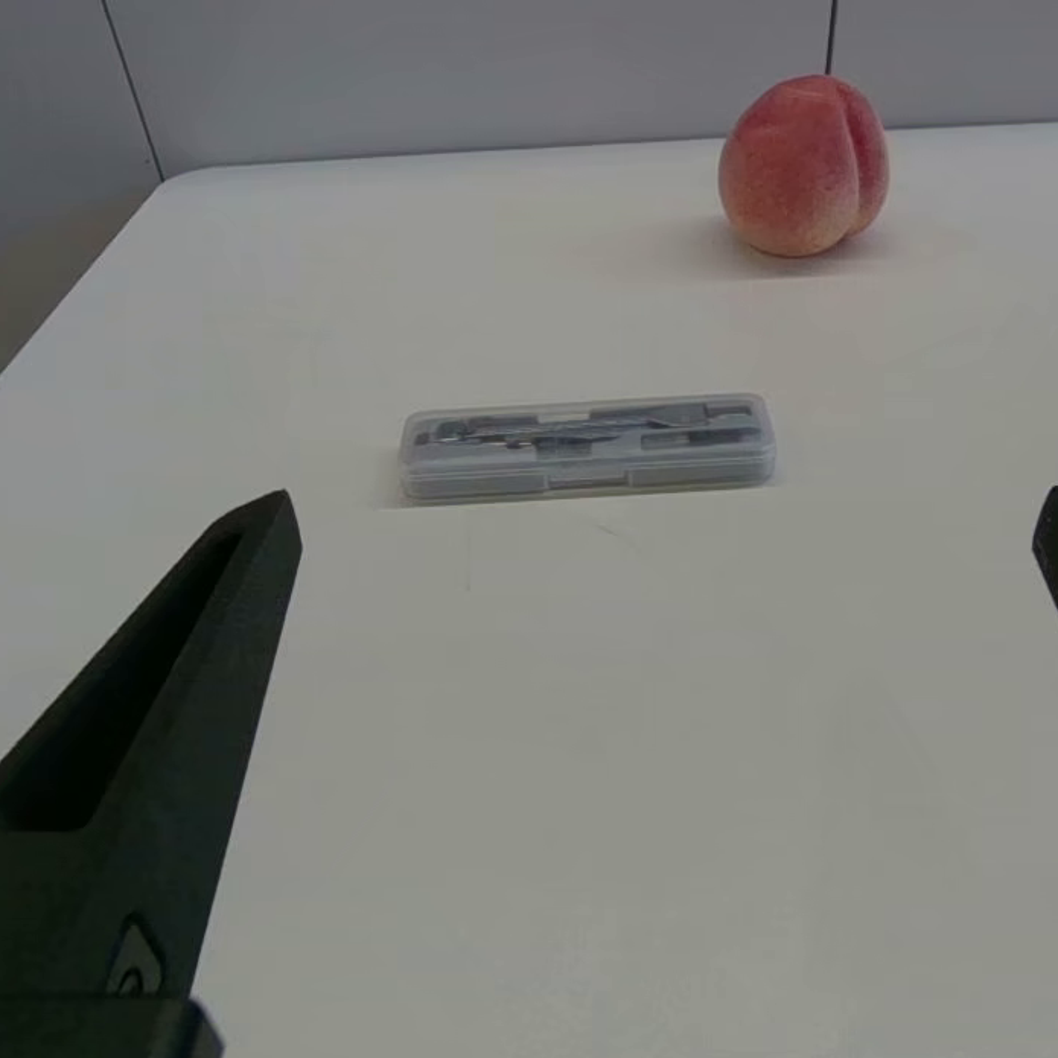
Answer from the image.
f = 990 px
Estimate depth: the peach at (806, 154).
A: 82.8 cm
B: 164.3 cm
C: 41.7 cm
C
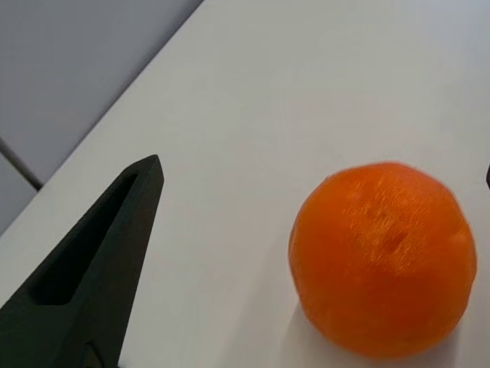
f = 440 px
Estimate depth: the orange at (382, 258).
A: 9.7 cm
B: 4.3 cm
C: 6.4 cm
D: 14.5 cm
D
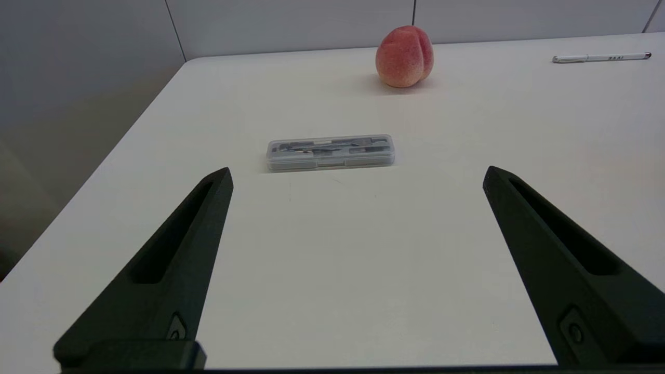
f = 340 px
Estimate depth: the peach at (405, 52).
A: 41.7 cm
B: 71.7 cm
A
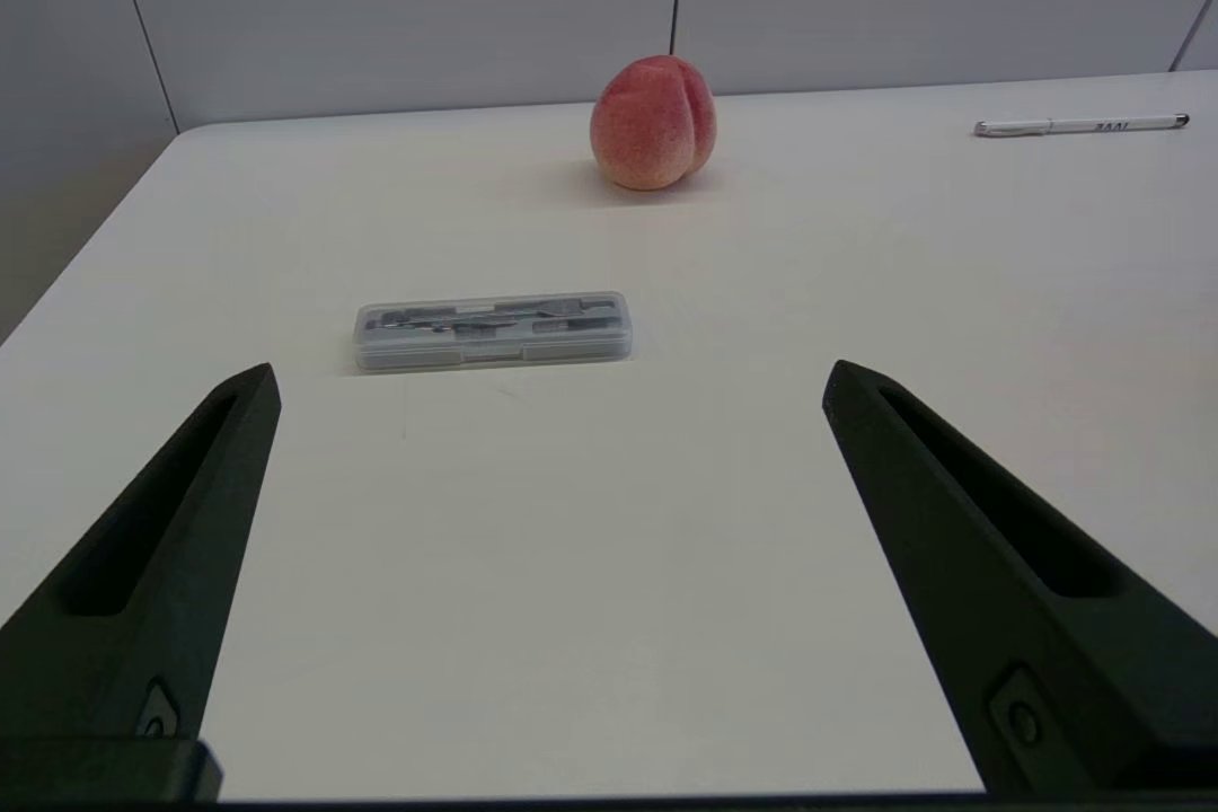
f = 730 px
Estimate depth: the white pen at (1145, 122).
A: 35.4 cm
B: 49.9 cm
C: 25.1 cm
D: 17.8 cm
B
